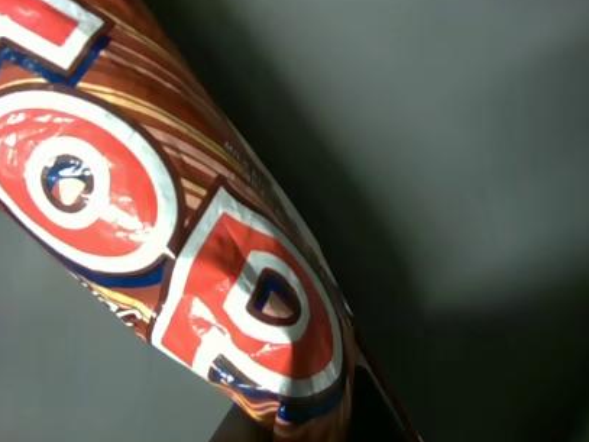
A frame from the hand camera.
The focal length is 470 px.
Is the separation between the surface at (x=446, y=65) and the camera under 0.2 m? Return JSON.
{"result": true}
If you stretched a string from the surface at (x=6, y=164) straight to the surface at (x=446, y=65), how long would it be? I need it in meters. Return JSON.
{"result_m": 0.087}
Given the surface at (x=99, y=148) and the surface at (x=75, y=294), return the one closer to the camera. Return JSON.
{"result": "surface at (x=99, y=148)"}
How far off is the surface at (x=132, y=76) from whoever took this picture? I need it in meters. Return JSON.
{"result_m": 0.077}
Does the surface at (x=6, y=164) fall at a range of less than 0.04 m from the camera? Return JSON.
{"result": false}
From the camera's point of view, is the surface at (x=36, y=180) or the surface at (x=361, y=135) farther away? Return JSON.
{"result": "surface at (x=361, y=135)"}
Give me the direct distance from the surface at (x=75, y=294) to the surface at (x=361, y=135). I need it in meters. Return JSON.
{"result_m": 0.080}
